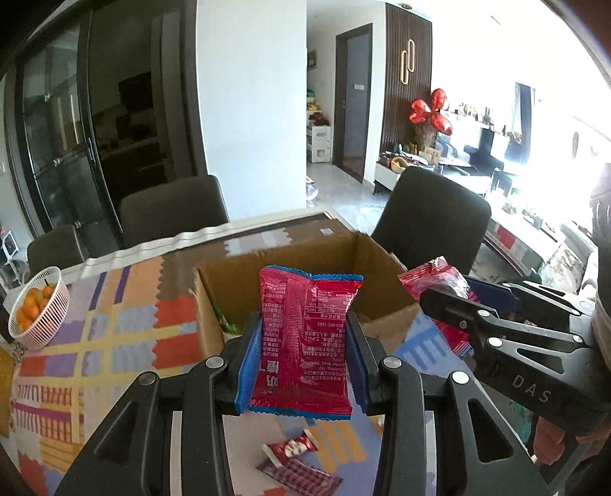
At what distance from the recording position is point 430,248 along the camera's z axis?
0.708 metres

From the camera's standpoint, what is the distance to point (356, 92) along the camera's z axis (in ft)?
8.684

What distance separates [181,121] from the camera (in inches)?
42.13

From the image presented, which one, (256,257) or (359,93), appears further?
(359,93)

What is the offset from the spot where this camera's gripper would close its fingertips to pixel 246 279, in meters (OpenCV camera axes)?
(-0.075, -0.008, 0.177)

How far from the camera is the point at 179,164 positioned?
4.226 feet

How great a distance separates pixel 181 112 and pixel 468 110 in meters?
3.307

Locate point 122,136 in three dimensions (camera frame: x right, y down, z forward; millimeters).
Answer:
(-2618, -1796, 2291)

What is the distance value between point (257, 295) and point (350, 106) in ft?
11.574

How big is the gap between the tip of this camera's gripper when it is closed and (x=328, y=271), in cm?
22.7

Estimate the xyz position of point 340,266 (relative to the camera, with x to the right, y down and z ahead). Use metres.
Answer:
(0.059, 0.011, 0.357)

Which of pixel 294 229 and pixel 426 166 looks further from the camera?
pixel 426 166

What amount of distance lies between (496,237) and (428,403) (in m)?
2.101

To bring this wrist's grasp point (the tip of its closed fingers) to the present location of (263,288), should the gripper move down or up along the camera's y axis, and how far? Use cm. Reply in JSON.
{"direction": "up", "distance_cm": 1.9}

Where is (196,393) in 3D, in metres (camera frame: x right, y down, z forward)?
(-0.034, 0.043, 0.060)

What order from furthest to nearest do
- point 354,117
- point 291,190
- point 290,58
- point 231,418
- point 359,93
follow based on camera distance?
point 354,117, point 359,93, point 291,190, point 290,58, point 231,418

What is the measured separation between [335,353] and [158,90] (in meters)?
1.670

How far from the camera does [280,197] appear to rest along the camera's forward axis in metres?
1.485

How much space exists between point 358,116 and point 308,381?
11.545 feet

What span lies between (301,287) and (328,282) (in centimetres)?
1.5

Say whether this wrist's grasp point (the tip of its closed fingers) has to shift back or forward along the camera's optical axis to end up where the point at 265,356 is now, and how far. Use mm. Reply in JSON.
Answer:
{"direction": "back", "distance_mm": 23}

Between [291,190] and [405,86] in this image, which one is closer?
[291,190]

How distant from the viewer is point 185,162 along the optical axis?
126.0cm

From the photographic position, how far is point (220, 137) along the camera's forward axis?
111.8 centimetres

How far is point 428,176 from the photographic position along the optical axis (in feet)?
2.251

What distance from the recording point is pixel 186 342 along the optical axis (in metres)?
0.348

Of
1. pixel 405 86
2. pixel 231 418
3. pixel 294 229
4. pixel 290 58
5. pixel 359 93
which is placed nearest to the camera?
pixel 231 418
